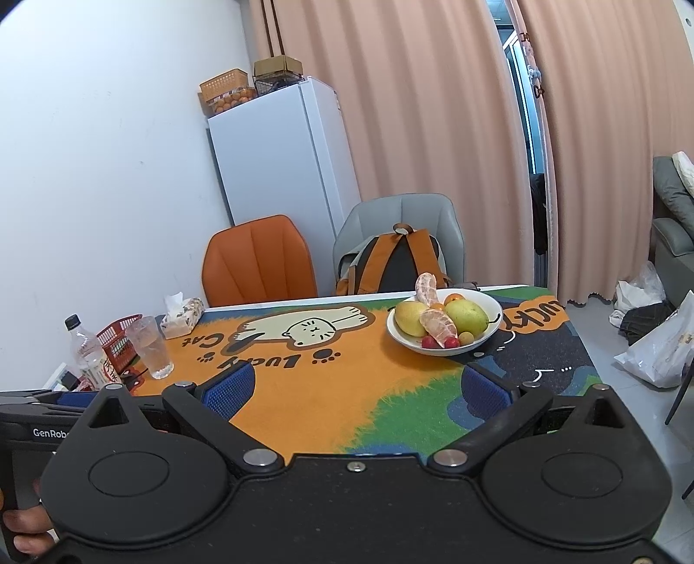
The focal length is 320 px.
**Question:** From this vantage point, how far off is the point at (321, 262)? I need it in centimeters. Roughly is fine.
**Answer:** 145

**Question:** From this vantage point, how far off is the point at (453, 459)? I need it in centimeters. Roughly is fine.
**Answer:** 6

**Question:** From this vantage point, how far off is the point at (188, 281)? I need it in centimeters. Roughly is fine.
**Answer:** 119

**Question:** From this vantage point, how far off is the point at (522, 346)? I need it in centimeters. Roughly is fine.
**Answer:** 48

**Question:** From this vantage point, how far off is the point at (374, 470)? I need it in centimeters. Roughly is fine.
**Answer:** 5

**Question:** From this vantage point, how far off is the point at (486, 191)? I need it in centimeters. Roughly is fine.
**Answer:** 157

